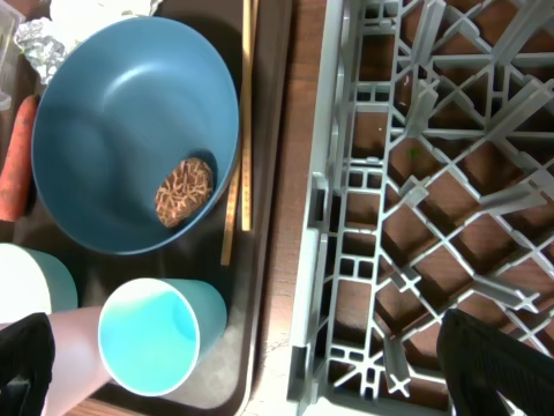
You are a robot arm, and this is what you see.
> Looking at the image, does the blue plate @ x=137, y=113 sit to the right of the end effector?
no
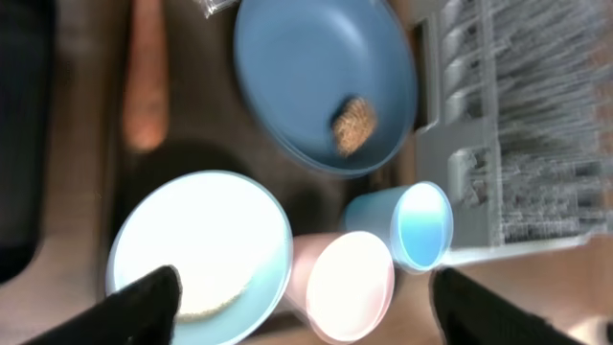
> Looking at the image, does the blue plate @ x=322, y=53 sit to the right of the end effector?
yes
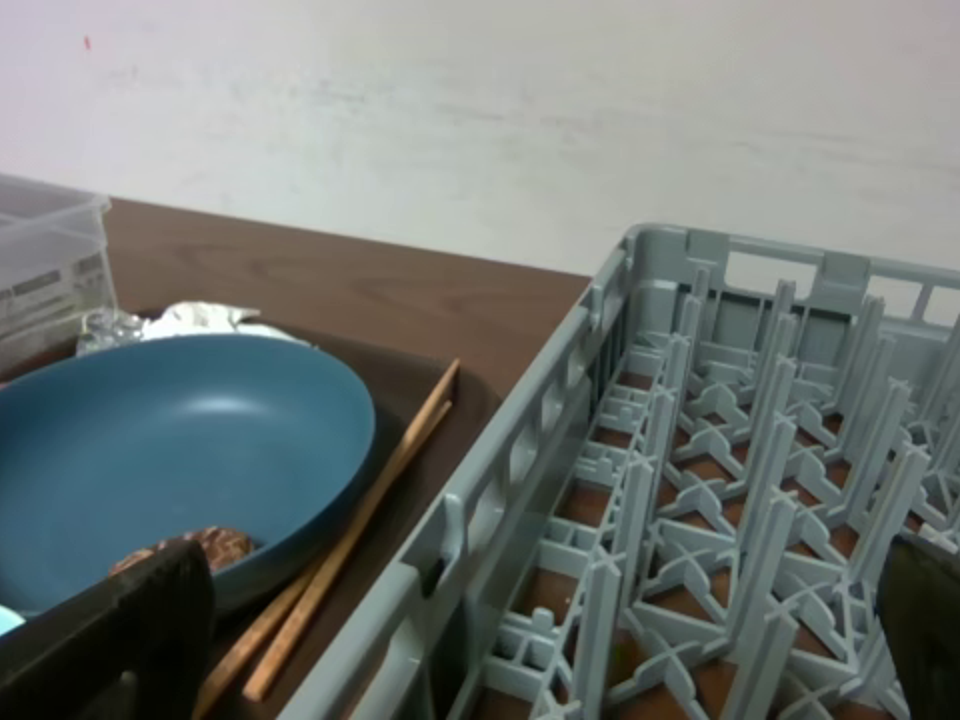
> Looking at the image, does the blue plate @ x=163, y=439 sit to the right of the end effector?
no
